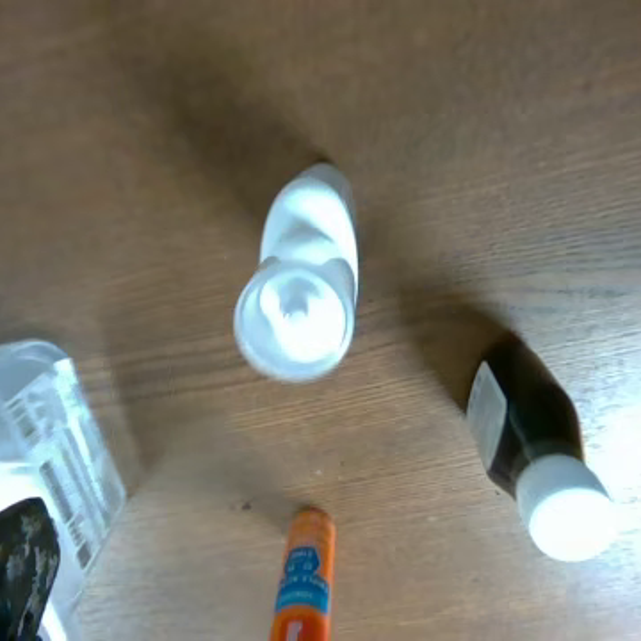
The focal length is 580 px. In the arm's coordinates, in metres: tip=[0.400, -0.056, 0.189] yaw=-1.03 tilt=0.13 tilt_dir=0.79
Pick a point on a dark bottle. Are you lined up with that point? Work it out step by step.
Dark bottle: pixel (522, 417)
Spot straight below the gripper: (341, 378)
Error right in the picture ≈ 0.071 m
Error up in the picture ≈ -0.044 m
Picture right, in the arm's axes = (cos(yaw), sin(yaw)) = (cos(-1.03), sin(-1.03)) = (0.515, -0.857)
Picture up, in the arm's axes = (-sin(yaw), cos(yaw)) = (0.857, 0.515)
Move = error right × picture right + error up × picture up = 0.071 × (0.515, -0.857) + (-0.044) × (0.857, 0.515) = (-0.001, -0.084) m
Goal = tip + move = (0.400, -0.056) + (-0.001, -0.084) = (0.399, -0.140) m
Distance to move = √((-0.001)² + (-0.084)²) = 0.084 m
Lined up (within 0.02 m)? 0.084 ≥ 0.02, so no
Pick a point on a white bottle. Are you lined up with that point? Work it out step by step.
White bottle: pixel (300, 292)
Spot straight below the gripper: (341, 378)
Error right in the picture ≈ -0.011 m
Error up in the picture ≈ 0.025 m
Picture right, in the arm's axes = (cos(yaw), sin(yaw)) = (cos(-1.03), sin(-1.03)) = (0.515, -0.857)
Picture up, in the arm's axes = (-sin(yaw), cos(yaw)) = (0.857, 0.515)
Move = error right × picture right + error up × picture up = -0.011 × (0.515, -0.857) + 0.025 × (0.857, 0.515) = (0.016, 0.022) m
Goal = tip + move = (0.400, -0.056) + (0.016, 0.022) = (0.416, -0.034) m
Distance to move = √(0.016² + 0.022²) = 0.027 m
Lined up (within 0.02 m)? 0.027 ≥ 0.02, so no
